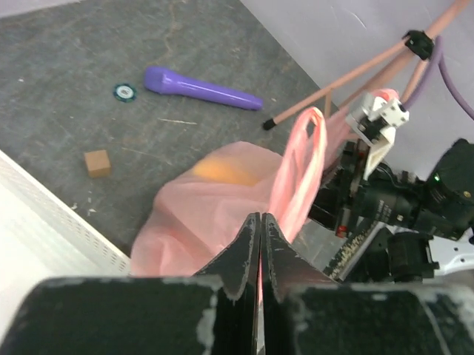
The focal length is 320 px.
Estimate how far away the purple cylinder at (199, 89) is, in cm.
61.1
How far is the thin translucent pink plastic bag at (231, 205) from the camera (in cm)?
38.1
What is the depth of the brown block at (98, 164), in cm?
48.6
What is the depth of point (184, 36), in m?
0.689
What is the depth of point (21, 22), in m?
0.549
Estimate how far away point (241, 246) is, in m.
0.100
